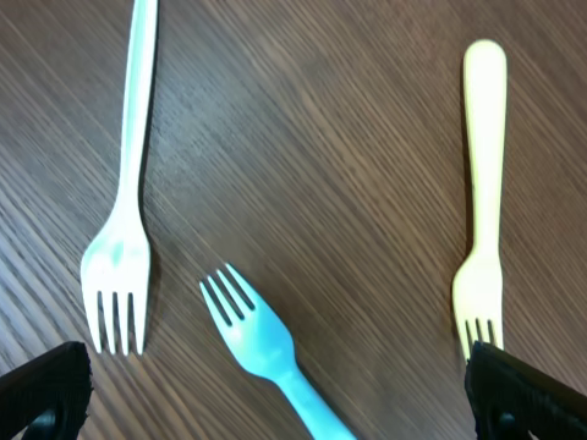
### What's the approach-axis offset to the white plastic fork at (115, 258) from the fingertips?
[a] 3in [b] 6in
[a]

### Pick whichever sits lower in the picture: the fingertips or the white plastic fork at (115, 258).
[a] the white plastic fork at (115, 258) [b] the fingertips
[b]

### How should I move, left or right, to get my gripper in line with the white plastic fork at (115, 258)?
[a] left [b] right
[a]

